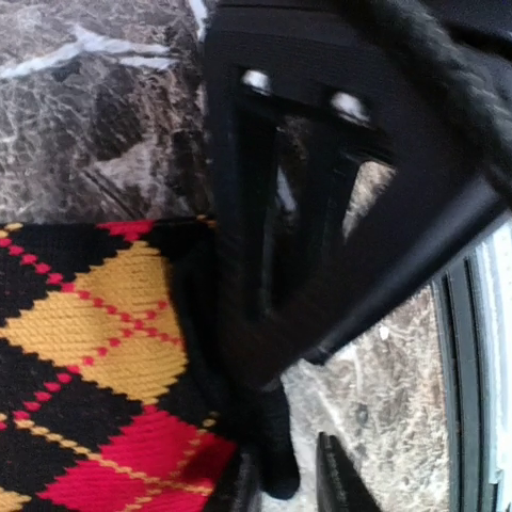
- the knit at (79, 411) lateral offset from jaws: Left 1.8 inches
